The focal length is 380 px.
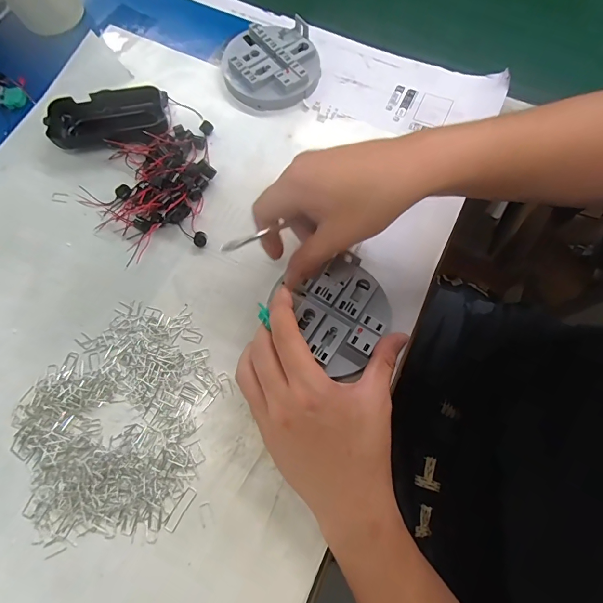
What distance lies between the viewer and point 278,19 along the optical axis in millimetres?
446

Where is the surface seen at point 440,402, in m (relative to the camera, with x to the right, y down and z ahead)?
(0.152, 0.111, 0.415)

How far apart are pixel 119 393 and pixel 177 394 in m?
0.047

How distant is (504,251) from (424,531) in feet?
1.850

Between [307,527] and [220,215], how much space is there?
10.72 inches

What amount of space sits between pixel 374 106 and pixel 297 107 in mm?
82

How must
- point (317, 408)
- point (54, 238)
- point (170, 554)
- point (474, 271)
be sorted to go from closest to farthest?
point (317, 408)
point (170, 554)
point (54, 238)
point (474, 271)

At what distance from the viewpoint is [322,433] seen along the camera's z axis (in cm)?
24.2

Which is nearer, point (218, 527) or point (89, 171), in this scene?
point (218, 527)

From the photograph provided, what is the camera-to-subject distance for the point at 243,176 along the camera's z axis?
37.4cm

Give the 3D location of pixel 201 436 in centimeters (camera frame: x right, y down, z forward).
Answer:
(-8.0, 10.7, 30.2)

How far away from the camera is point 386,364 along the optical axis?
11.48 inches

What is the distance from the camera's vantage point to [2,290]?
33.6cm

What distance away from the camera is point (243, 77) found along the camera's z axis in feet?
1.286

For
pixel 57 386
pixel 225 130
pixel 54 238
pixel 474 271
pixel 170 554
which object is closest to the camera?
pixel 170 554

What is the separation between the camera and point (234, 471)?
0.293m

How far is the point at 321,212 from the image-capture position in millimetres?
268

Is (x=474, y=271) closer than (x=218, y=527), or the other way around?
(x=218, y=527)

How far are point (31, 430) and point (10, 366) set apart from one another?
0.197 ft

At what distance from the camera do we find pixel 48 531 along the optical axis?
0.278 meters

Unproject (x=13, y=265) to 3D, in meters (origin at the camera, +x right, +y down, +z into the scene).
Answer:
(-0.261, -0.033, 0.344)

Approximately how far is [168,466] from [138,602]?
0.289ft

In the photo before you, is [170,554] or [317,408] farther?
[170,554]
